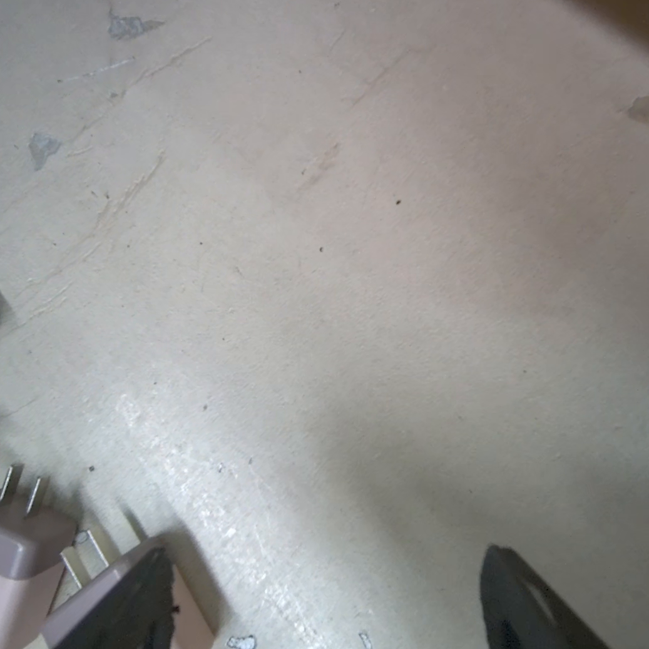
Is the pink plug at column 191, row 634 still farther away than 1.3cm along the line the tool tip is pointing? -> Yes
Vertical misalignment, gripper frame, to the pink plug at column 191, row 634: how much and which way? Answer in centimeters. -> From the hand camera's perspective, the pink plug at column 191, row 634 is offset from the gripper centerline by 7.5cm down.
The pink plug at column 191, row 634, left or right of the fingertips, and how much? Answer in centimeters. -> Taken left-right from the claw, the pink plug at column 191, row 634 is located 5.2cm left.
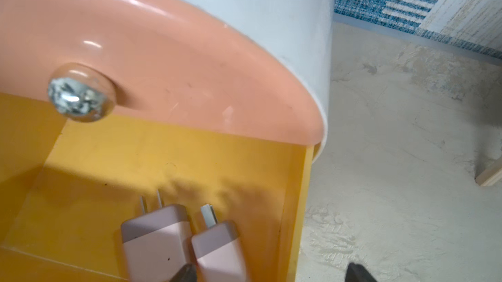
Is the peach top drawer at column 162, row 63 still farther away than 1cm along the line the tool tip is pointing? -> Yes
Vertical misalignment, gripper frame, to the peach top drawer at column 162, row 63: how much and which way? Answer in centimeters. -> From the hand camera's perspective, the peach top drawer at column 162, row 63 is offset from the gripper centerline by 7.6cm up.
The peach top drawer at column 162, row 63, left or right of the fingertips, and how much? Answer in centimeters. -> Taken left-right from the claw, the peach top drawer at column 162, row 63 is located 4.2cm left.
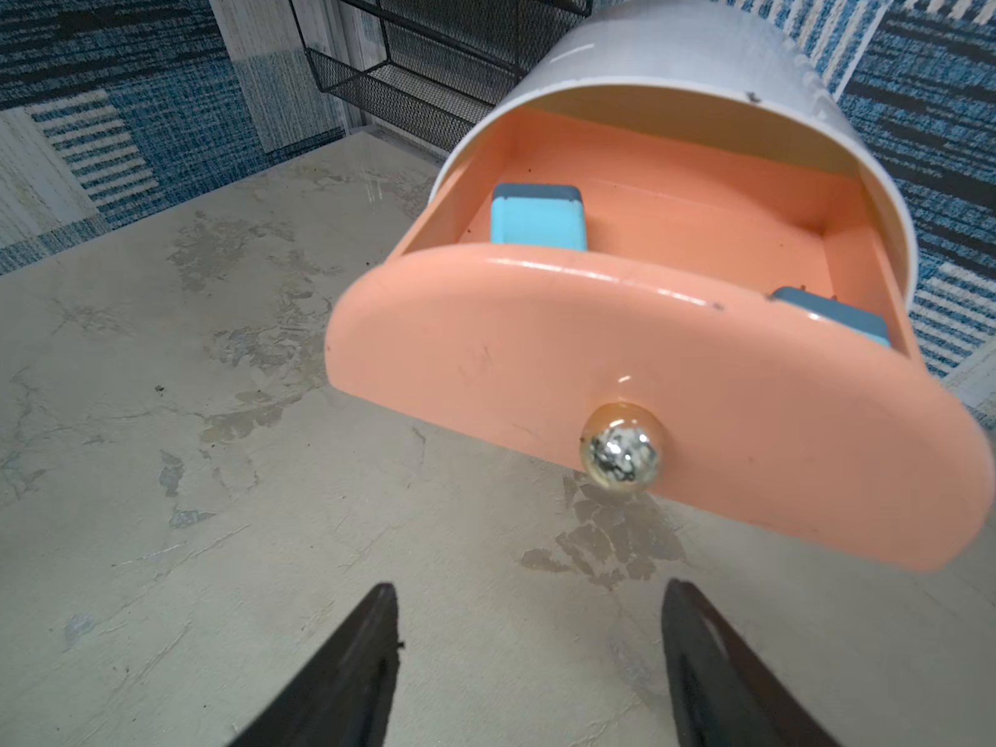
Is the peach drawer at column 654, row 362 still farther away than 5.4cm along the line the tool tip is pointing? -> No
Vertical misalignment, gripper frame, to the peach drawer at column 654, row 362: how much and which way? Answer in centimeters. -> From the hand camera's perspective, the peach drawer at column 654, row 362 is offset from the gripper centerline by 4.5cm up.
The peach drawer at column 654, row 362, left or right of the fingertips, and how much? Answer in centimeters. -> Taken left-right from the claw, the peach drawer at column 654, row 362 is located 2.7cm right.
